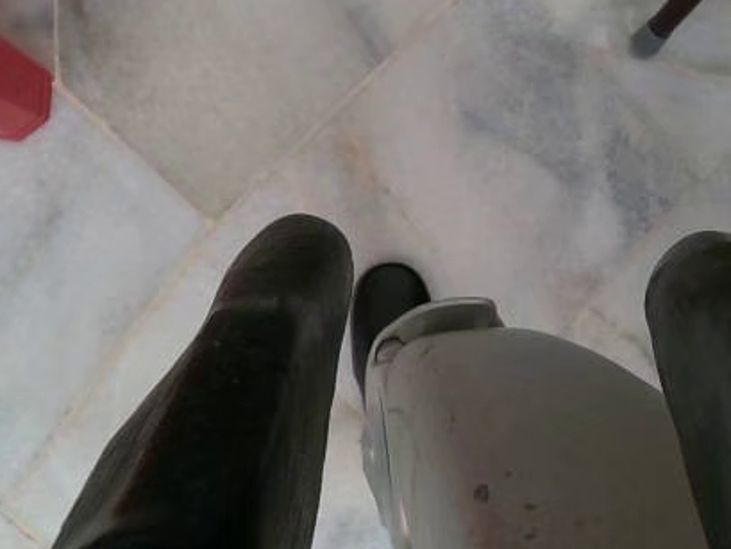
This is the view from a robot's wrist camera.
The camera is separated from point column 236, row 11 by 61.2 centimetres.
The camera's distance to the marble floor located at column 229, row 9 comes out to 61.2 centimetres.
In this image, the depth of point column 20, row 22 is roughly 61.3 centimetres.
